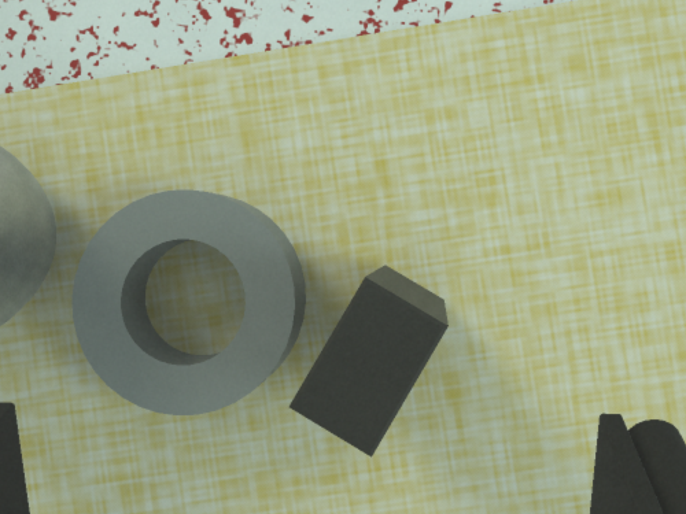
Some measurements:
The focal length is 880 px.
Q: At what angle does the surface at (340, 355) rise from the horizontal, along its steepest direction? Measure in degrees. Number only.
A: 0
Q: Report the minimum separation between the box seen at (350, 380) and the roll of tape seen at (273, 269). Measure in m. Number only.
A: 0.011
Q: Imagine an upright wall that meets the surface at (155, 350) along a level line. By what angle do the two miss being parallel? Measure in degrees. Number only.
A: 1
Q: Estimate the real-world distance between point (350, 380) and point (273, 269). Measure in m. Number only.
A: 0.062
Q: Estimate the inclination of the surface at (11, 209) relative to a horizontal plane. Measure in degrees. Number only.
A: 88
